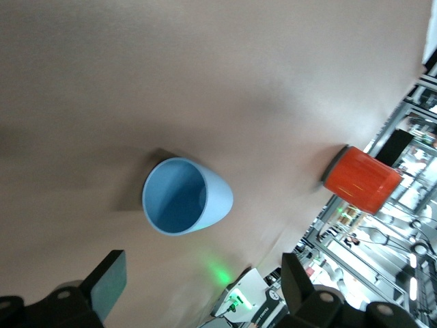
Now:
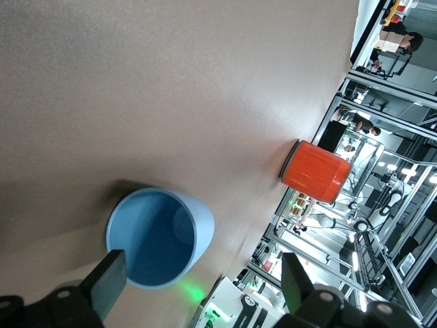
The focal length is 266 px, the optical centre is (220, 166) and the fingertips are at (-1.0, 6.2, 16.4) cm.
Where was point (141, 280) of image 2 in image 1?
[163, 227]
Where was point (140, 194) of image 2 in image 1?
[173, 161]
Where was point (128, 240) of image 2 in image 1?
[160, 196]
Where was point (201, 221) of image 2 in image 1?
[216, 192]
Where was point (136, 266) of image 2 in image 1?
[161, 217]
